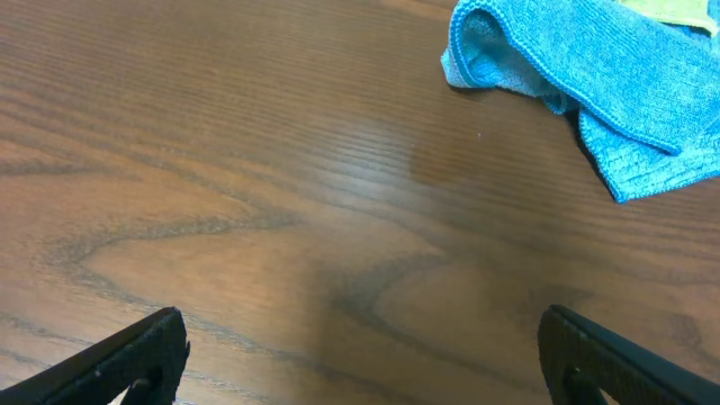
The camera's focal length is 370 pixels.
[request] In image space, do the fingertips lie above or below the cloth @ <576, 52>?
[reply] Below.
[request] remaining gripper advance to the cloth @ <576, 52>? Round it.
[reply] 6 inches.
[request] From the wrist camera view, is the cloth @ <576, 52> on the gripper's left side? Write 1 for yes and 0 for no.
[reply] 0
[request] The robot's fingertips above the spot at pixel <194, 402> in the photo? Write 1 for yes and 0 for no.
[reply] 1.
